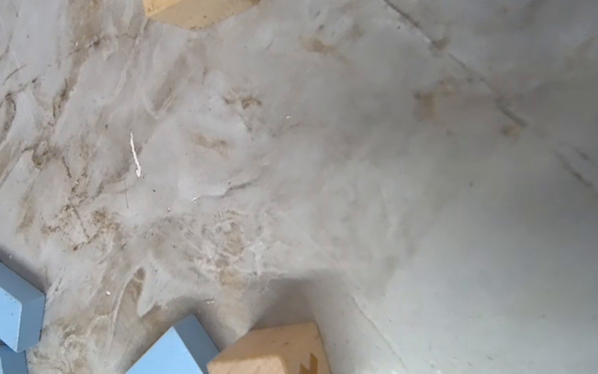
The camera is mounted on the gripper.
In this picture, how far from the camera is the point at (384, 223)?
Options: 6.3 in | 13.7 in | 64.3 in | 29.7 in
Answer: 6.3 in
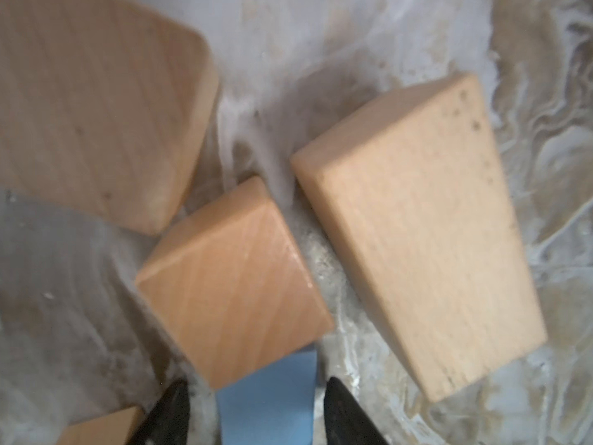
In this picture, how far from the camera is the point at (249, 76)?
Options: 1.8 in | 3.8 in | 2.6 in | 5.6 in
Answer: 2.6 in
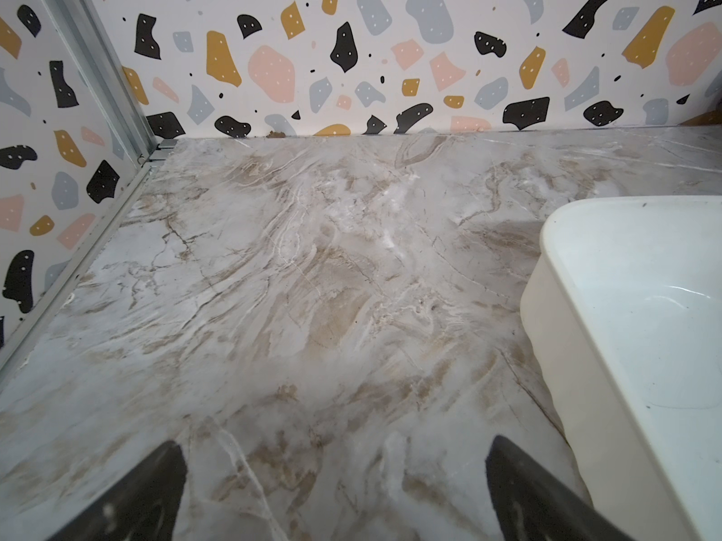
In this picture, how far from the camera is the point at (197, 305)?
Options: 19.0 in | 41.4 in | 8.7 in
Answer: 8.7 in
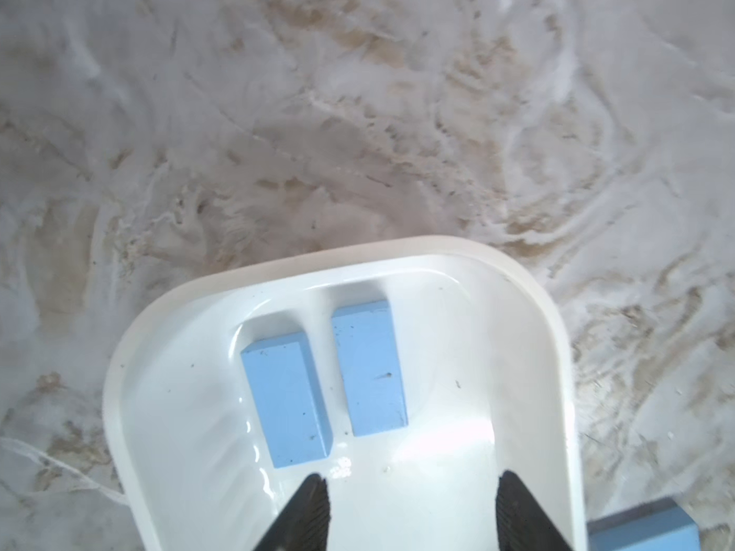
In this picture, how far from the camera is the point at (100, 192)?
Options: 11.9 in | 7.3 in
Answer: 7.3 in
